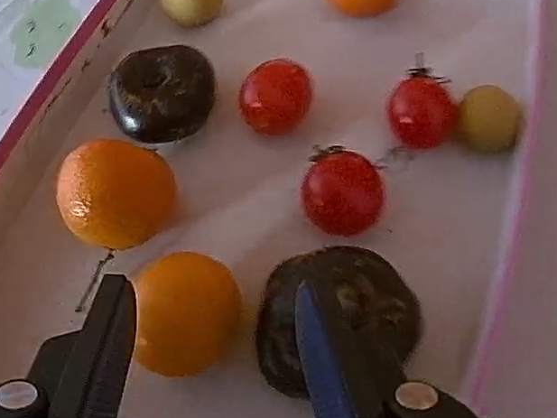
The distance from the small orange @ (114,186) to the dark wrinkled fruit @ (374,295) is 8.7 centimetres.
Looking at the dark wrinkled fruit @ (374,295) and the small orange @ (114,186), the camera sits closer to the dark wrinkled fruit.
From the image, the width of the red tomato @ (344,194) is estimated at 2.7 centimetres.
